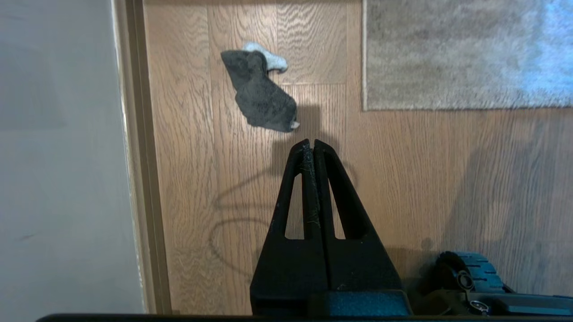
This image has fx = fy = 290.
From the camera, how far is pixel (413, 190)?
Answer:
roughly 58.2 cm
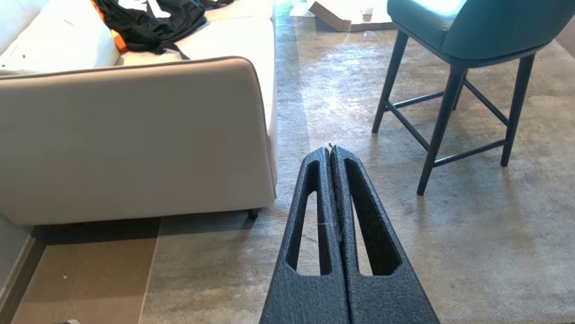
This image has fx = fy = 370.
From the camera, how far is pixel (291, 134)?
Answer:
roughly 159.5 cm
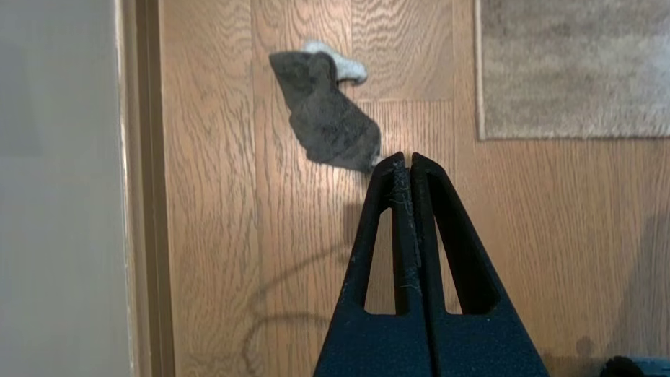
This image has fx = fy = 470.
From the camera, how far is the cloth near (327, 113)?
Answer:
roughly 52.9 cm
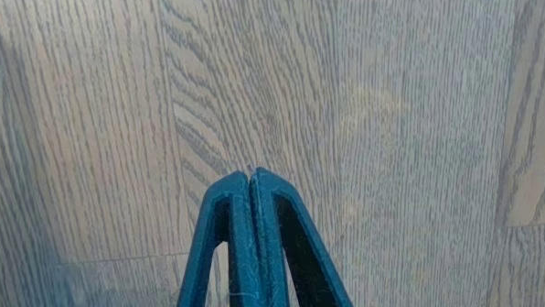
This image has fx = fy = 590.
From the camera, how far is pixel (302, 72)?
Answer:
roughly 45.1 cm
